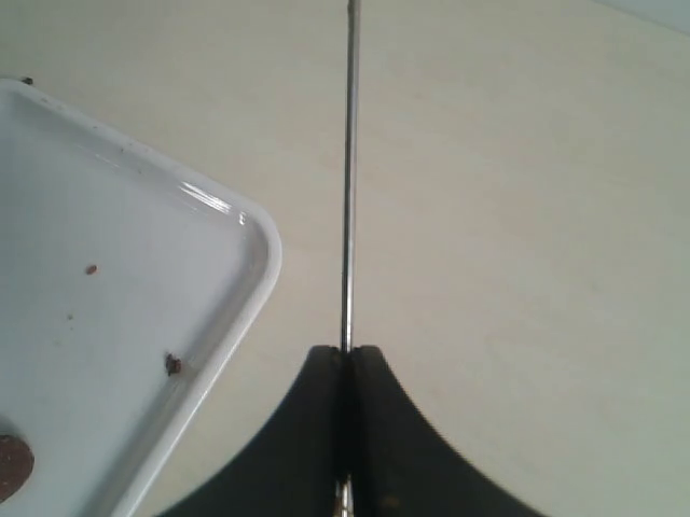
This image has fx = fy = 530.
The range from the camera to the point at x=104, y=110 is 0.27 m.
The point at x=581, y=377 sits 0.22 m from the camera.
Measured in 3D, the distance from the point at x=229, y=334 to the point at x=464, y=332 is 0.10 m.
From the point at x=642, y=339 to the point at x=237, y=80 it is 0.23 m.
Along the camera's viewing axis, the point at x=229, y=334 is 0.22 m out.
